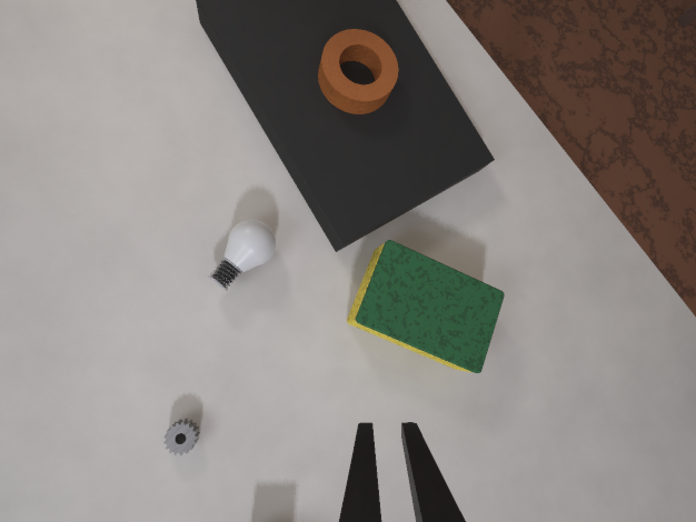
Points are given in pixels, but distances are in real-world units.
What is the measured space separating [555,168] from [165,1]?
1.169 feet

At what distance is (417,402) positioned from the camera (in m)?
0.319

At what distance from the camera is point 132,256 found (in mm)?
294

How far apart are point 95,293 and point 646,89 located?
5.646ft

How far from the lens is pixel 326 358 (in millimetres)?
311

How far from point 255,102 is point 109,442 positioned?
0.252m

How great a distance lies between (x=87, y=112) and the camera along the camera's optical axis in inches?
11.97

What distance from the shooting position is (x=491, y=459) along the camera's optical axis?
0.324 metres

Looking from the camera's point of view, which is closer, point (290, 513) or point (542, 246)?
point (290, 513)

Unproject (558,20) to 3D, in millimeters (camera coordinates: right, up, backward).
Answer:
(686, 784, -1375)

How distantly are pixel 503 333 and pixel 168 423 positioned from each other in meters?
0.259

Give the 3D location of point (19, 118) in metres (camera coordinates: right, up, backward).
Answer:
(-0.229, 0.100, -0.294)

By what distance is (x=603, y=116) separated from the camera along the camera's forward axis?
4.419 feet

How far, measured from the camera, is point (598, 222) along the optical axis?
382mm

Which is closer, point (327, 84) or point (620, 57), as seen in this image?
point (327, 84)

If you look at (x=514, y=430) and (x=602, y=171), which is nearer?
(x=514, y=430)

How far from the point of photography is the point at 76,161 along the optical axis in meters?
0.297
